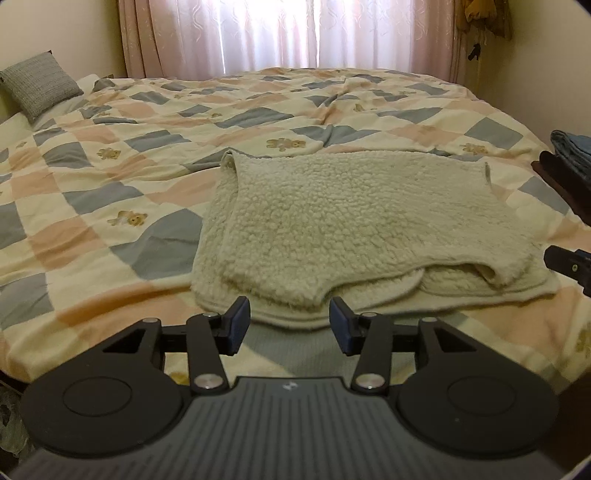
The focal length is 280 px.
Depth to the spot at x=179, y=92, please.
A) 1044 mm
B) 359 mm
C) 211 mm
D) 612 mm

A

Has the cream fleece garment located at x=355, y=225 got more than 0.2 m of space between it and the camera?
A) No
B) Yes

B

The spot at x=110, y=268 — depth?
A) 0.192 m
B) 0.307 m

B

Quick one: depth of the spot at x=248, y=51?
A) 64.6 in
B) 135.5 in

A

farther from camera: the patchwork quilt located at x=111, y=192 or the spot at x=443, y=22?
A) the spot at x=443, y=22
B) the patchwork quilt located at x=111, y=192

A

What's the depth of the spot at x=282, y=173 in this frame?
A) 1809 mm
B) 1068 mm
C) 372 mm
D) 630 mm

C

